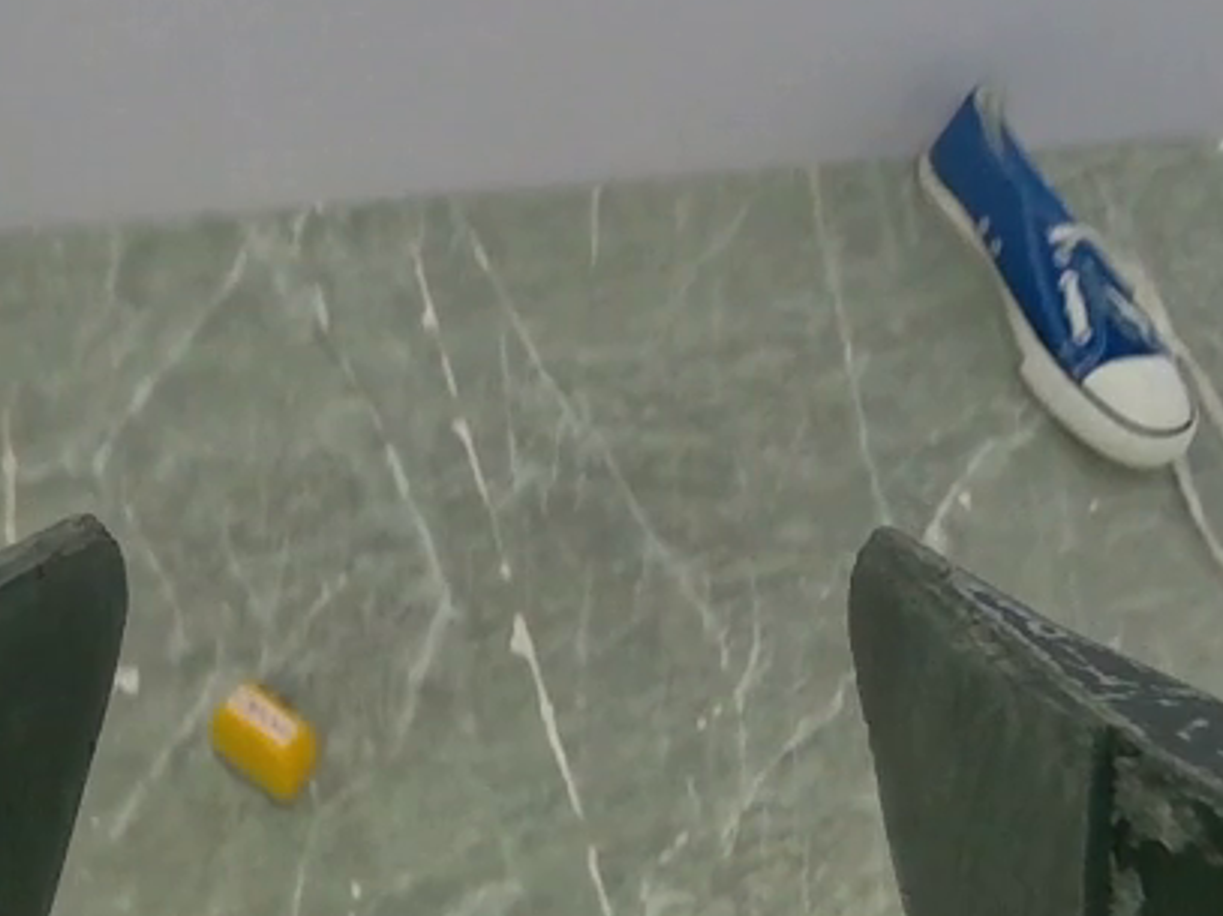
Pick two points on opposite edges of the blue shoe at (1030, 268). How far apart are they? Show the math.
Actual size: about 24.7 cm
Edges: (939, 139), (1169, 465)
Size in the image = sqrt((1169 - 939)^2 + (465 - 139)^2) = 399 px
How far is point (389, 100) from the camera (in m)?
0.704
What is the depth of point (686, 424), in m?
0.700
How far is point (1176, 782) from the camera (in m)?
0.076
